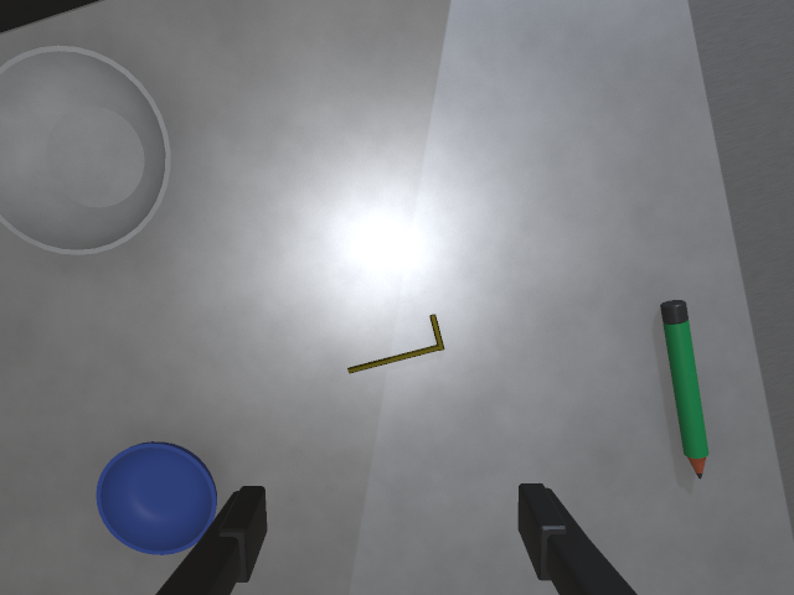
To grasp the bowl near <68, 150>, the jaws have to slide left.
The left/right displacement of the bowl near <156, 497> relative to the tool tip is 16 cm to the left.
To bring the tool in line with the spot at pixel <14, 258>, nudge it left.
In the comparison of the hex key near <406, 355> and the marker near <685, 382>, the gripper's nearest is the hex key.
